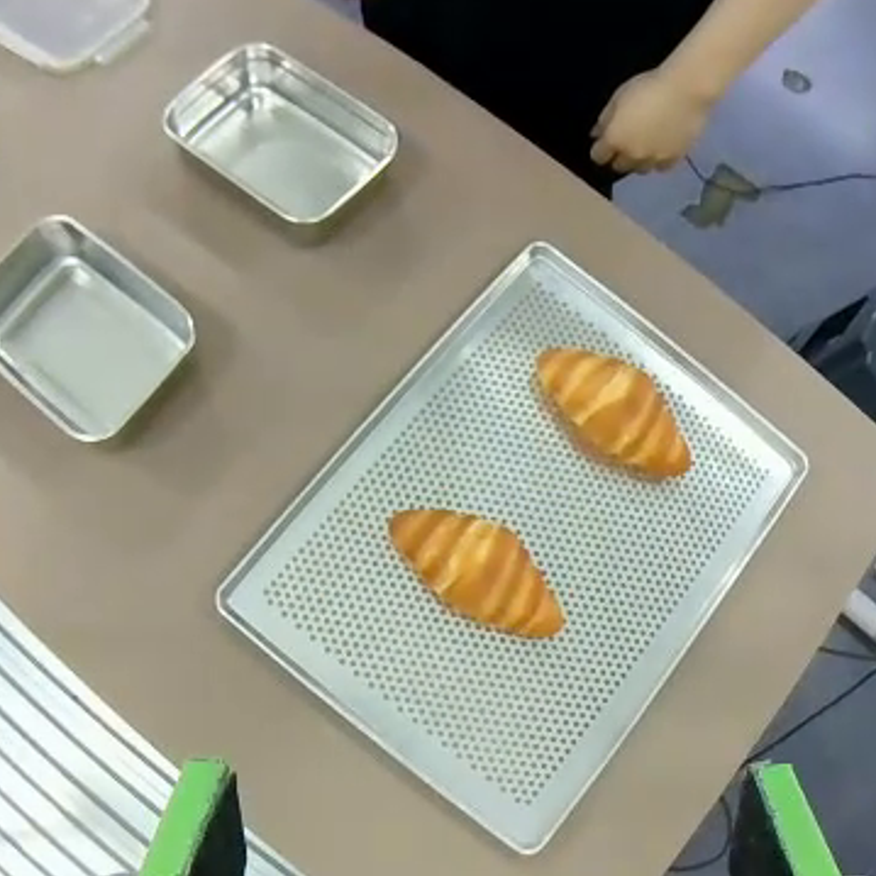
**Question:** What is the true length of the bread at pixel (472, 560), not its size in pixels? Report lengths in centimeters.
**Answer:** Approximately 13.8 cm

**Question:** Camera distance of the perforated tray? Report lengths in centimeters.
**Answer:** Approximately 65.4 cm

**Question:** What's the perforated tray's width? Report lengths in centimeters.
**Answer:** Approximately 40.5 cm

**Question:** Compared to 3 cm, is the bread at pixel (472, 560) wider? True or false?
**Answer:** True

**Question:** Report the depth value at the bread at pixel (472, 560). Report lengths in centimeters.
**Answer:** Approximately 62.6 cm

